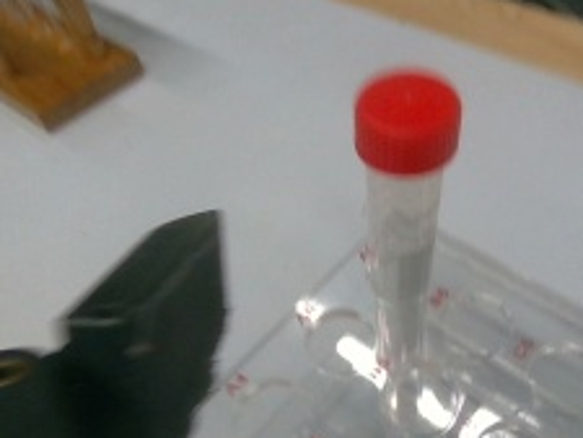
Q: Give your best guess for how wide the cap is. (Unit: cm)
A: That'd be about 1.9 cm.
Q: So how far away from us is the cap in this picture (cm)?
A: Around 10.7 cm.
